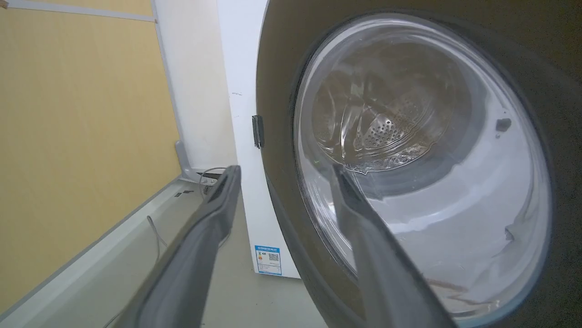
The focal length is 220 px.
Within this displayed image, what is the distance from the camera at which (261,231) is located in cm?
56.8

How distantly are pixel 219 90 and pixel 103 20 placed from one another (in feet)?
1.46

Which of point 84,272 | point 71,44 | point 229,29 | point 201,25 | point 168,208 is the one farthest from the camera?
point 168,208

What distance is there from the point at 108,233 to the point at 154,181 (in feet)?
0.86

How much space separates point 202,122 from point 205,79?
0.673ft

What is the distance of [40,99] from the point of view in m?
0.54

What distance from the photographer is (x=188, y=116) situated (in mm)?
1056

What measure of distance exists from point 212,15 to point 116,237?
928mm

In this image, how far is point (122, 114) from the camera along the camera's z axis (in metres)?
0.78

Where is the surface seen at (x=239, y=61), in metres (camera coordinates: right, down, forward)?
(-0.095, -0.184, 0.392)

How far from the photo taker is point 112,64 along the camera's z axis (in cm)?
72.5

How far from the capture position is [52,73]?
56.0cm

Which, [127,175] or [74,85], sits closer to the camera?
[74,85]

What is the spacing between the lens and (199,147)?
3.698ft

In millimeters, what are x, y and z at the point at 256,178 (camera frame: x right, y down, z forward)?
(-78, 32, 495)

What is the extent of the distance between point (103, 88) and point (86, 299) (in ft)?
2.18

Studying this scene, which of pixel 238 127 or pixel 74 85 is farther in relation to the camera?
pixel 74 85

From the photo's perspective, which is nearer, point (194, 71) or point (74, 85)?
point (74, 85)

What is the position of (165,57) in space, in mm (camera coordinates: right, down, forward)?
(-552, -469, 941)

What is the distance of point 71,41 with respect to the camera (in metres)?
0.59

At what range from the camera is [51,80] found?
1.839ft

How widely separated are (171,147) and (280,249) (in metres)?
0.77

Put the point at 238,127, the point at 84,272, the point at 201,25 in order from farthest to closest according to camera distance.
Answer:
the point at 201,25, the point at 84,272, the point at 238,127
